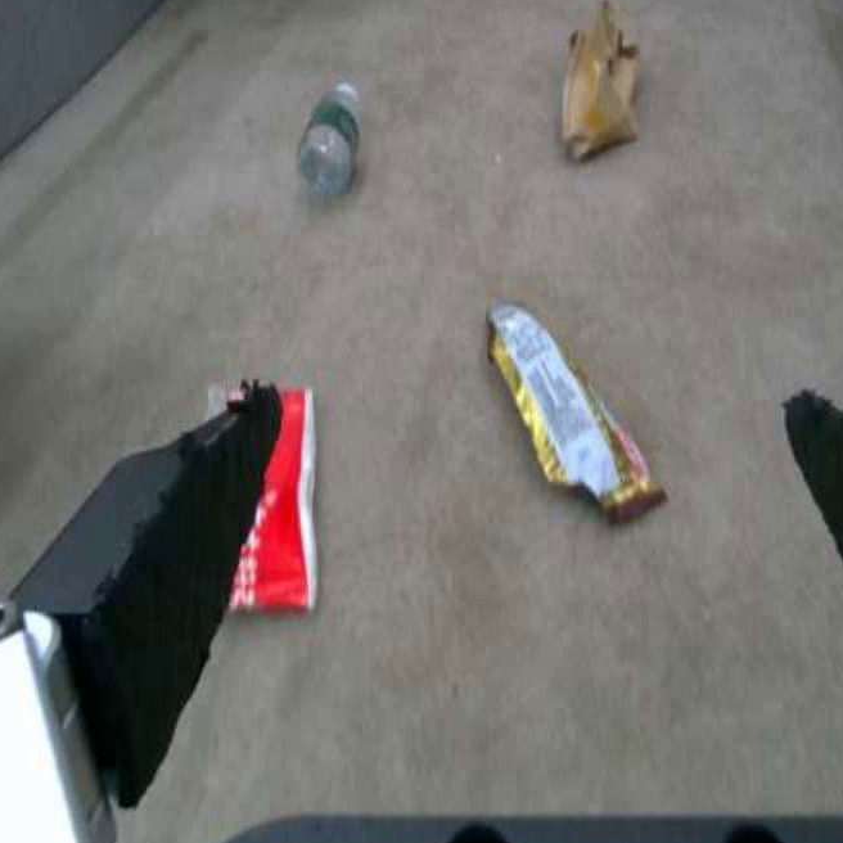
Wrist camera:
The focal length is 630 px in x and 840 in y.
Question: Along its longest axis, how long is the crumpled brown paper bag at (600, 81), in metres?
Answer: About 0.165 m

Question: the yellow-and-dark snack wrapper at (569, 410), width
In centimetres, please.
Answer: About 5.2 cm

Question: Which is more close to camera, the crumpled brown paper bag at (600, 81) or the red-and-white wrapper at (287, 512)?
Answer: The red-and-white wrapper

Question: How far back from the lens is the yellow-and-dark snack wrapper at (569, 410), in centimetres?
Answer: About 44.7 cm

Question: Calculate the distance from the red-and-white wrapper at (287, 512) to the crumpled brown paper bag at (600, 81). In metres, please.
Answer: About 0.477 m

